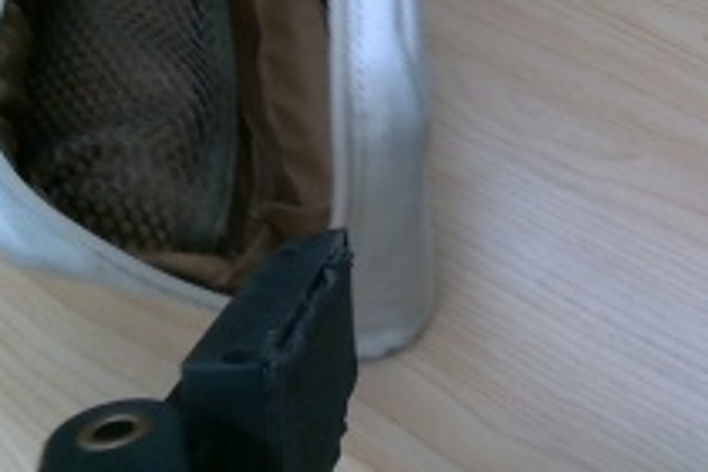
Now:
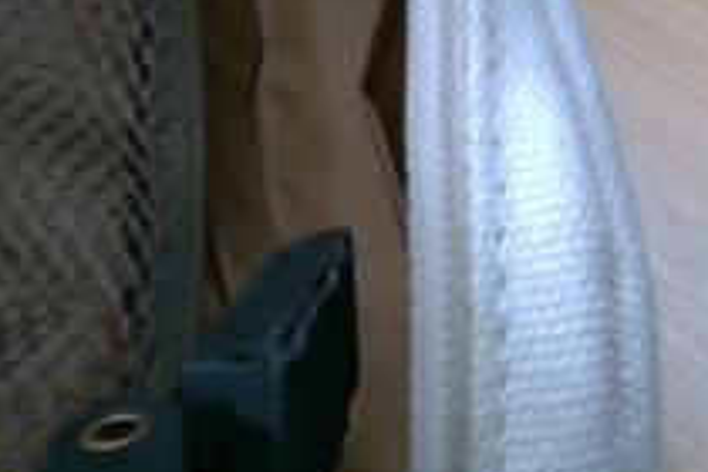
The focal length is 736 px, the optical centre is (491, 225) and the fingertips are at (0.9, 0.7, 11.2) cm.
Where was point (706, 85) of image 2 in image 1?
[544, 38]
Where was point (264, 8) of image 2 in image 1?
[260, 12]
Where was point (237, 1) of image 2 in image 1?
[242, 5]
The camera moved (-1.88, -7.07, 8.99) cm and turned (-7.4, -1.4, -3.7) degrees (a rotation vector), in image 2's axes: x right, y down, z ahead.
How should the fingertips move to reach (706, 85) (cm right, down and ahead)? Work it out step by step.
Match in image 1: (544, 38)
Lens distortion: small
With the camera's turn undone = (544, 38) rotated by (7.4, 1.4, 3.7) degrees = (580, -63)
Disparity in y = -63 - 85 = -148 px
Pixels from centre = -63 - 225 = -288 px
Depth = (focal length × move down - pixels from centre × move ahead) / disparity = (736 × (-7.07) - (-288) × 8.99) / (-148) = (-5203.52 - (-2589.12)) / (-148) = -2614.4 / (-148) = 17.7 cm
Right of the camera = (x - centre x) × depth / focal length = (706 - 491) × 17.7 / 736 = 5.2 cm
Down from the camera = (y - centre y) × depth / focal length = (85 - 225) × 17.7 / 736 = -3.4 cm
From the fingertips = (right, down, depth) - fingertips = (5.2, -3.4, 17.7) - (0.9, 0.7, 11.2) = (4.3, -4.1, 6.5) cm
Would the fingertips close on that exact spot? no
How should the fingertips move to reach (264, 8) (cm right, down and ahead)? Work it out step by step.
Match in image 1: (260, 12)
Lens distortion: small
With the camera's turn undone = (260, 12) rotated by (7.4, 1.4, 3.7) degrees = (287, -108)
Disparity in y = -108 - 8 = -116 px
Pixels from centre = -108 - 225 = -333 px
Depth = (focal length × move down - pixels from centre × move ahead) / disparity = (736 × (-7.07) - (-333) × 8.99) / (-116) = (-5203.52 - (-2993.67)) / (-116) = -2209.85 / (-116) = 19.1 cm
Right of the camera = (x - centre x) × depth / focal length = (264 - 491) × 19.1 / 736 = -5.9 cm
Down from the camera = (y - centre y) × depth / focal length = (8 - 225) × 19.1 / 736 = -5.6 cm
From the fingertips = (right, down, depth) - fingertips = (-5.9, -5.6, 19.1) - (0.9, 0.7, 11.2) = (-6.8, -6.3, 7.9) cm
Would the fingertips close on that exact spot? no
